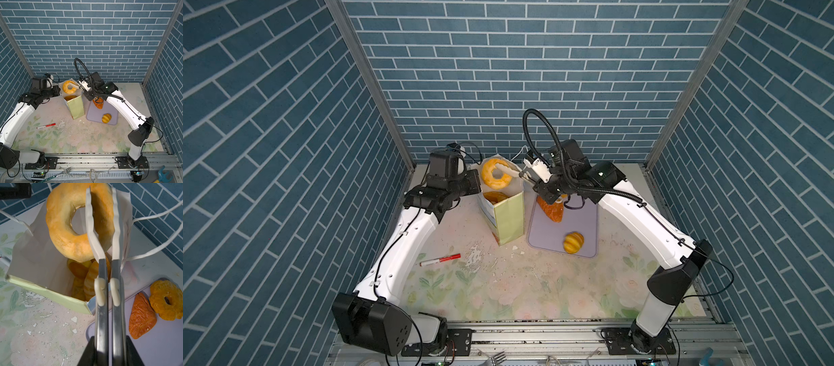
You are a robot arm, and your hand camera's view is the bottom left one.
depth to pixel 180,321 (inches): 13.9
depth to the lilac tray @ 176,345 (inches): 12.9
depth to the croissant @ 141,319 (inches): 12.8
depth to pixel 33,352 (inches): 14.1
depth to pixel 145,317 (inches): 12.8
depth to pixel 88,281 (inches): 11.6
depth reading for pixel 5,316 (inches): 15.8
distance the croissant @ 141,319 to the lilac tray @ 176,345 (inches): 6.6
